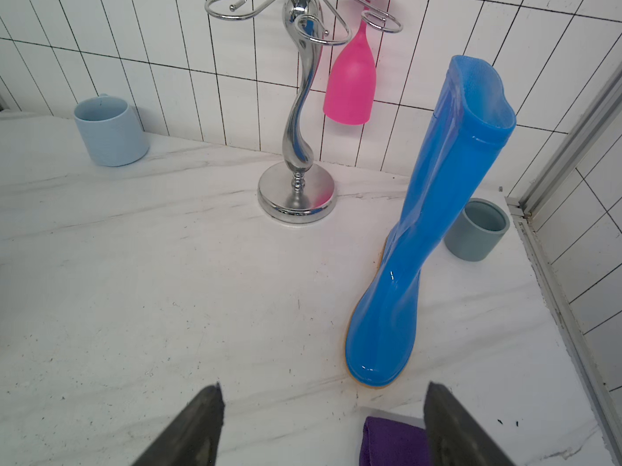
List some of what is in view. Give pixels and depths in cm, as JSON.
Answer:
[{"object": "cloth", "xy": [393, 455], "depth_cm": 28.2}, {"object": "grey-blue cup", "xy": [477, 229], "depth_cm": 44.0}]

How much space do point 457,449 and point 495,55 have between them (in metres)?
0.572

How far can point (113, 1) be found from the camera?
51.9cm

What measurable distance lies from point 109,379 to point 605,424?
24.23 inches

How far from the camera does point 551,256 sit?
0.551 meters

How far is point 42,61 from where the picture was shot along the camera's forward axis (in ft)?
2.014

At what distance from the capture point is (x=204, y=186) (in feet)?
1.892

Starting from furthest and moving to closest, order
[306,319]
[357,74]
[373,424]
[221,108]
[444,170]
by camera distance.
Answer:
1. [221,108]
2. [357,74]
3. [306,319]
4. [373,424]
5. [444,170]

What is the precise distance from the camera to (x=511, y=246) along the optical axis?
0.518m

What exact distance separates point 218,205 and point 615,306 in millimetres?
646

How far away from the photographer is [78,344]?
37.4 centimetres

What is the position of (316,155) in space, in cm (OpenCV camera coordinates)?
(1.2, -15.9, 64.8)

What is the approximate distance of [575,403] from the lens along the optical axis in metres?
0.350

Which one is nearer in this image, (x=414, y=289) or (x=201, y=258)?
(x=414, y=289)

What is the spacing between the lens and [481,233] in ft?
1.443

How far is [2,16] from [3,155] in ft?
0.767

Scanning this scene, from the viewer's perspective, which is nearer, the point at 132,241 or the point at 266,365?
the point at 266,365

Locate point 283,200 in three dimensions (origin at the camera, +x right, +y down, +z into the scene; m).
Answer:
(-0.048, -0.054, 0.531)
